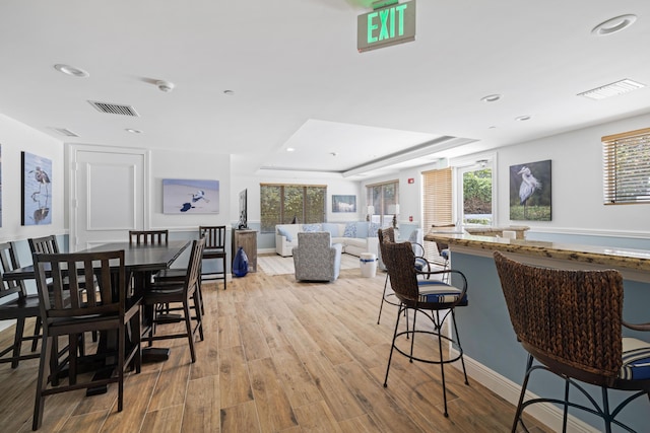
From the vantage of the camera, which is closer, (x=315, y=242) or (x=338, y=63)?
(x=338, y=63)

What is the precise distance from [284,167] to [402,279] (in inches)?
260

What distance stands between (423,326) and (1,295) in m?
3.48

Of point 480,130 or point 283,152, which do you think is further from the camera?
point 283,152

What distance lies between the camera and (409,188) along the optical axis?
24.7 ft

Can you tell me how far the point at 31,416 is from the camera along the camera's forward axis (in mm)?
1766

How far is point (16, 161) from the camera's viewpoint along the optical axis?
3359 millimetres

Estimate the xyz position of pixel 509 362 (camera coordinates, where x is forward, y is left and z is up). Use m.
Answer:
(1.85, -1.16, -0.92)

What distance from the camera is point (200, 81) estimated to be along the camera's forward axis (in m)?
2.43

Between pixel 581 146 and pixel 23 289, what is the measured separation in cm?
622

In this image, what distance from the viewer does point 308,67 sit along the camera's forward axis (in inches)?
87.0

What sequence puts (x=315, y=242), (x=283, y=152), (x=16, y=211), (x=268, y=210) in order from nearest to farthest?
1. (x=16, y=211)
2. (x=315, y=242)
3. (x=283, y=152)
4. (x=268, y=210)

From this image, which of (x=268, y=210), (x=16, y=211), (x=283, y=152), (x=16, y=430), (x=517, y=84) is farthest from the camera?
(x=268, y=210)

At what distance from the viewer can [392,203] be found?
8500mm

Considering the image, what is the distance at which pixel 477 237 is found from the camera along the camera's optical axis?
2100mm

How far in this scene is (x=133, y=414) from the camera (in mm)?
1771

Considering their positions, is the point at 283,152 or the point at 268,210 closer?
the point at 283,152

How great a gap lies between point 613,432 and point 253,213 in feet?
26.9

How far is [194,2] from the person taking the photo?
1.53m

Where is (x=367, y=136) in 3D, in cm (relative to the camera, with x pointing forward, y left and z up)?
(503, -72, 137)

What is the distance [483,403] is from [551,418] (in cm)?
34

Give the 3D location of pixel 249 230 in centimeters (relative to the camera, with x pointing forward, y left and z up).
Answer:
(604, 155, -29)

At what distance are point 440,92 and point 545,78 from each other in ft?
2.69
